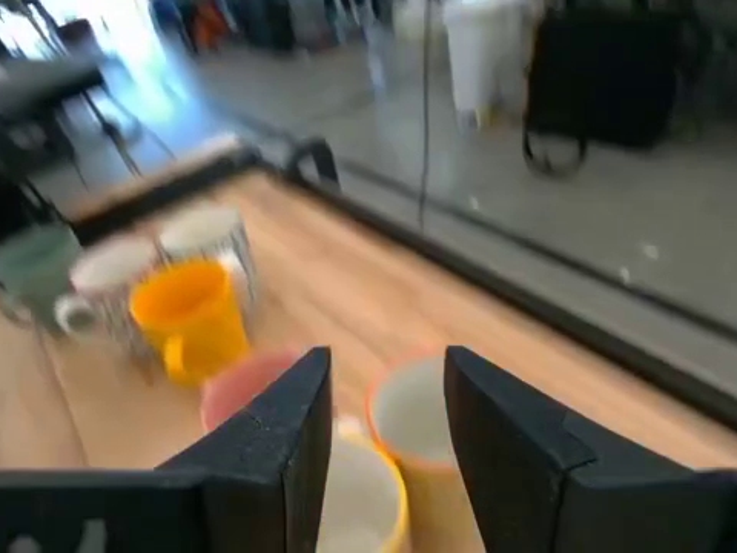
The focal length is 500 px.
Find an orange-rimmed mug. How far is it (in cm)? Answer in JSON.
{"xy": [174, 301], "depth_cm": 47.6}
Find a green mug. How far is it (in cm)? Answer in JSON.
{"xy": [28, 263], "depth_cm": 51.6}
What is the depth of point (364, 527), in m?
0.264
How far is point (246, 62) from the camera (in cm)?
469.0
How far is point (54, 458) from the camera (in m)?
0.441
